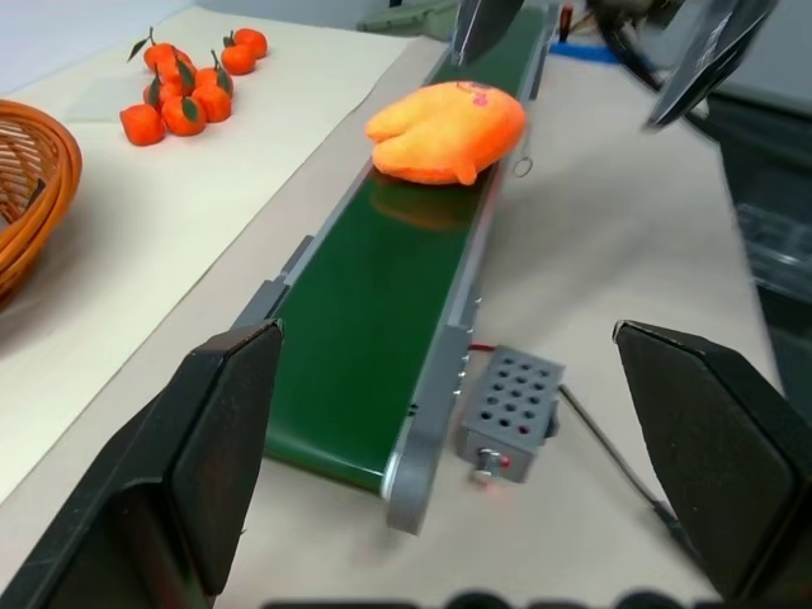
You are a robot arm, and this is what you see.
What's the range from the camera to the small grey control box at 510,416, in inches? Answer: 9.3 in
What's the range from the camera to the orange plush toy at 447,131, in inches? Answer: 11.4 in
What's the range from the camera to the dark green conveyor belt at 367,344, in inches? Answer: 8.7 in
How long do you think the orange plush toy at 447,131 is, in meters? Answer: 0.097 m
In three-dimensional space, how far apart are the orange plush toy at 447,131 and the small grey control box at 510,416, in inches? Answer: 6.5 in
